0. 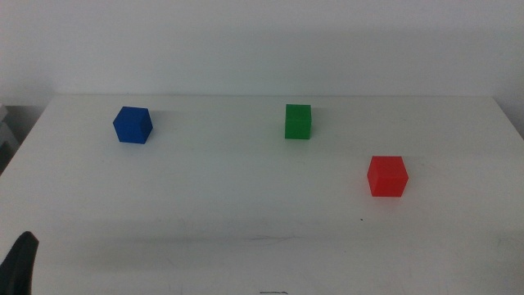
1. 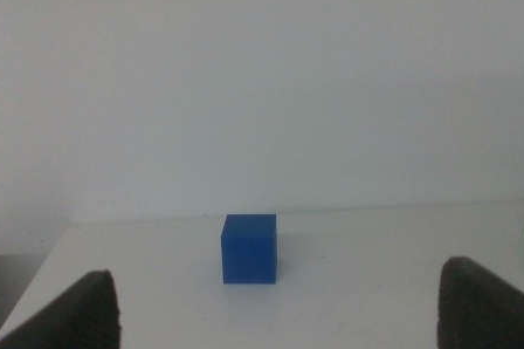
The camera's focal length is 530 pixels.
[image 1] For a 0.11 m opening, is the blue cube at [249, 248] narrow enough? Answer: yep
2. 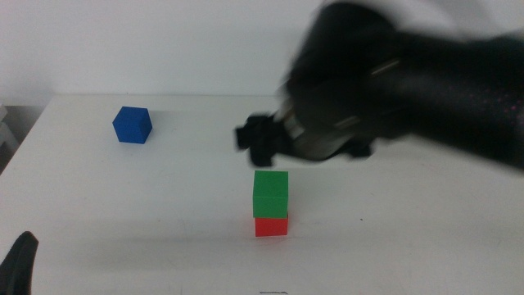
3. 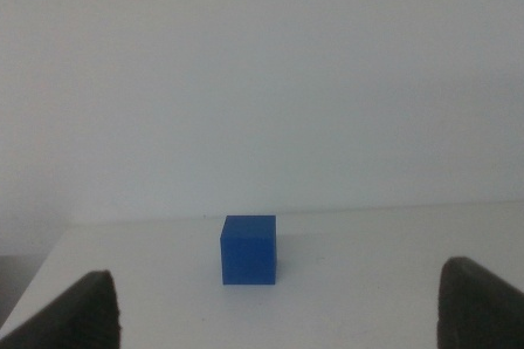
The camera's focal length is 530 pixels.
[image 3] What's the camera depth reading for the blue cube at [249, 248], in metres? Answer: 0.501
